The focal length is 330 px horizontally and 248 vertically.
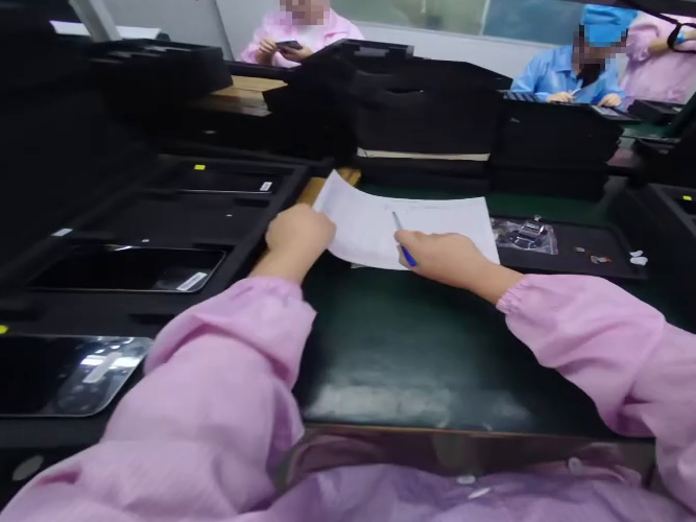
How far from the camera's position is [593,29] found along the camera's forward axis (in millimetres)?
847

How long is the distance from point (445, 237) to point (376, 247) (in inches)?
4.96

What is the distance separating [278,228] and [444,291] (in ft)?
0.736

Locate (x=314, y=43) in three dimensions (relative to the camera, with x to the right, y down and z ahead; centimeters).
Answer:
(-13.7, -106.3, 117.5)

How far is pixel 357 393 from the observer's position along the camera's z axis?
13.98 inches

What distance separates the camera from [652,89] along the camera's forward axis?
107.6 centimetres

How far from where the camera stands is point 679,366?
19.6 cm

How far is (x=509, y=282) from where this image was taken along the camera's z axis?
0.330m

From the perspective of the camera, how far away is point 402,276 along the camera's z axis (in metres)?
0.454

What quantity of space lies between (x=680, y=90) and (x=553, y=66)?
0.605 m

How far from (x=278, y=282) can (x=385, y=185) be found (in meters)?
0.388

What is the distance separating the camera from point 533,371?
330mm

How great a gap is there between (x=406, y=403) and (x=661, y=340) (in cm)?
23.5

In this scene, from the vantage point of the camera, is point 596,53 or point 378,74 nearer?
point 378,74

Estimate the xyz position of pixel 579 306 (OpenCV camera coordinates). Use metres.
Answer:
(0.194, 0.055, 0.251)

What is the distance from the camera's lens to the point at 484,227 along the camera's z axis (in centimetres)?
48.0

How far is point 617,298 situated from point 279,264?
1.043ft

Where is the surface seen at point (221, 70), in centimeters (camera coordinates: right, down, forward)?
(-35.1, -70.7, 97.1)

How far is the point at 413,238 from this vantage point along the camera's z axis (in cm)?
36.7
